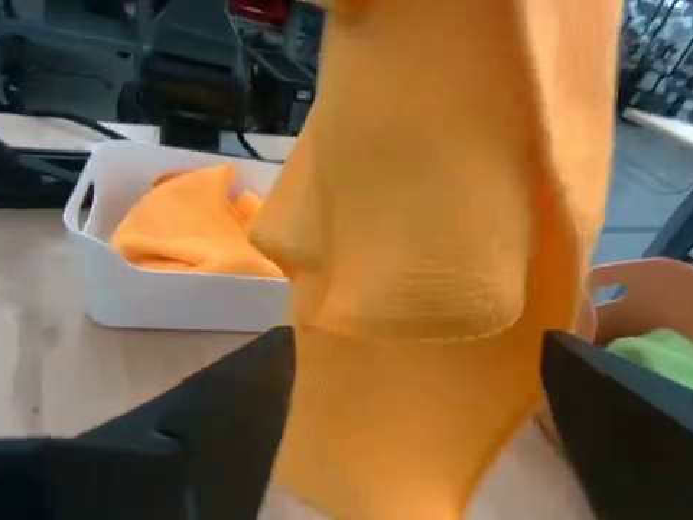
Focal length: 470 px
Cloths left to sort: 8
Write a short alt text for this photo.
An orange cloth hangs between two dark gripper fingers above a light tabletop with bins on it.
How far in front of the tool tip does the hanging towel @ x=433, y=217 sit along the gripper's axis, ignoring sideways offset? Use cm.
The approach depth from the fingertips to the hanging towel @ x=433, y=217 is about 1.4 cm.
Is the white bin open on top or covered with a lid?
Open on top
What is the two-direction offset between the gripper axis and the hanging towel @ x=433, y=217? Use cm.
The gripper is lined up with the hanging towel @ x=433, y=217 once it moves 0.3 cm right and 2.6 cm up.
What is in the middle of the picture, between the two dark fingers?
An orange cloth
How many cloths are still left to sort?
8 cloths
